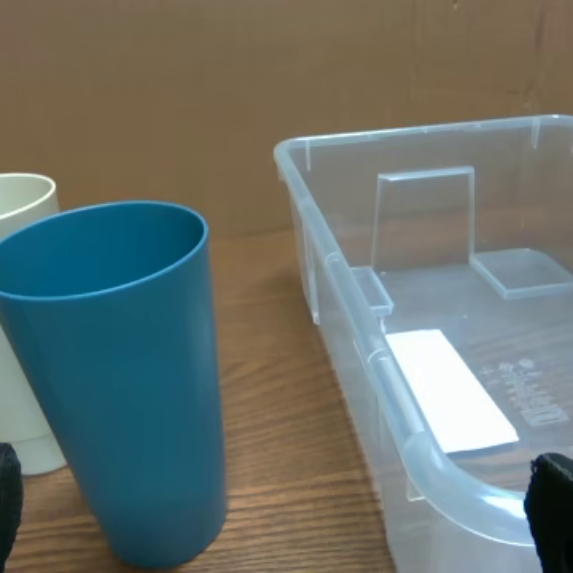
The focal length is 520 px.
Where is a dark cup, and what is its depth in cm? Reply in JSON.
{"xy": [123, 422], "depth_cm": 20.1}
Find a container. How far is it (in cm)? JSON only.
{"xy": [526, 343], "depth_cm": 39.9}
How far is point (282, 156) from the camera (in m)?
0.418
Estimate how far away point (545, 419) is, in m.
0.329
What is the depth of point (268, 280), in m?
0.519
